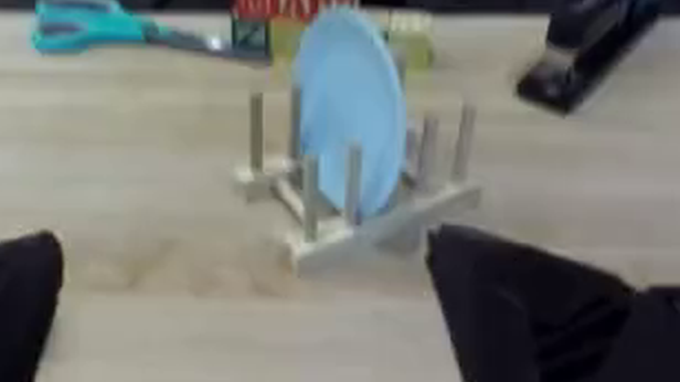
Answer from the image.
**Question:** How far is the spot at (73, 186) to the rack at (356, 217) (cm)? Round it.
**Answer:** 18 cm

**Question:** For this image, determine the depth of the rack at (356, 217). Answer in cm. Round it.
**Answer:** 45 cm

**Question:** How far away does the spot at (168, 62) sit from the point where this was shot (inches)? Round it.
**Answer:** 24 in

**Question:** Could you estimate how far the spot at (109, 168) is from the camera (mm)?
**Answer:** 514 mm

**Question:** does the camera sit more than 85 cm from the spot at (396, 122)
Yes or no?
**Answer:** No

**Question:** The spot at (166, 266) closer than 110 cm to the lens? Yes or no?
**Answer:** Yes

